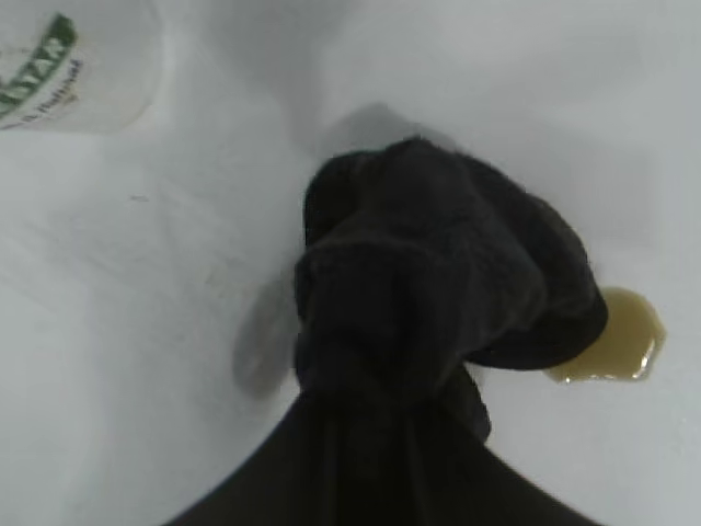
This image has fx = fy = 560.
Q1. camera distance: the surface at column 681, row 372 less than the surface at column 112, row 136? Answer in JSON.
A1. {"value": true}

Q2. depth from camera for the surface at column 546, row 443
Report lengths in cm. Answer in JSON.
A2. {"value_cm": 16.8}

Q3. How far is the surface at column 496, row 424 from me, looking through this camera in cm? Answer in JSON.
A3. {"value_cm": 17.2}

